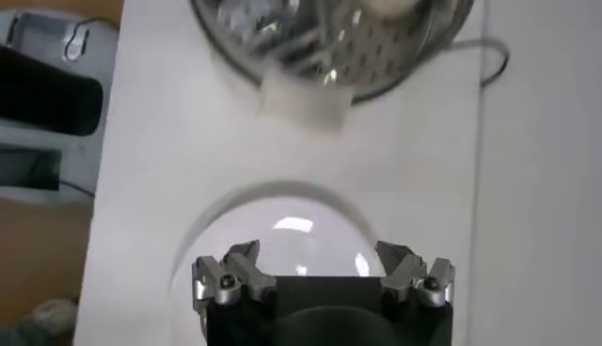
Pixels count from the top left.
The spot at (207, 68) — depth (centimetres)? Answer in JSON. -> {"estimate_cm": 45.8}
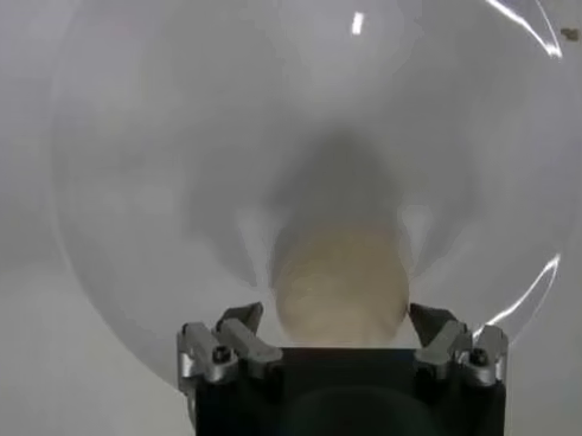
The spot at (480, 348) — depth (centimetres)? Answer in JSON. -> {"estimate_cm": 14.8}
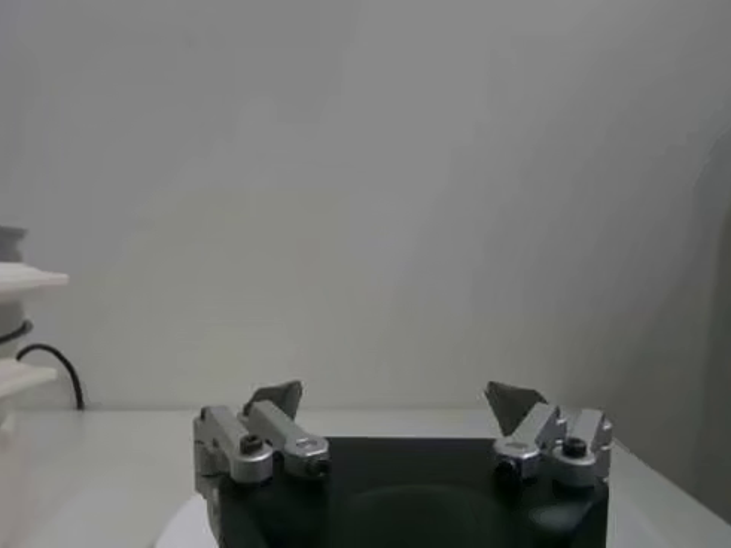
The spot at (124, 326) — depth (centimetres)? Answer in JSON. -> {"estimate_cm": 60.9}
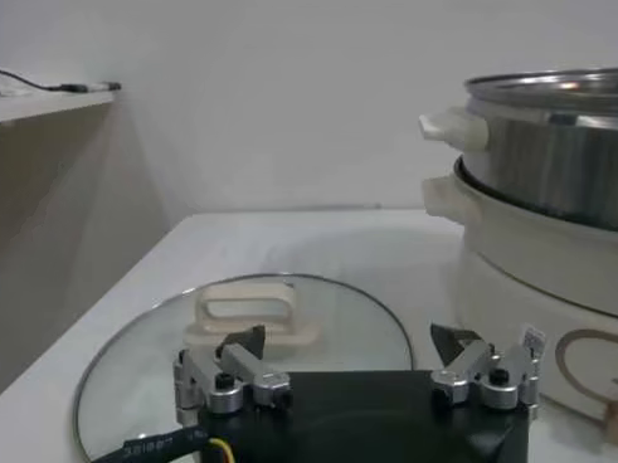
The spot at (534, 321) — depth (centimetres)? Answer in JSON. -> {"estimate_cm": 28.3}
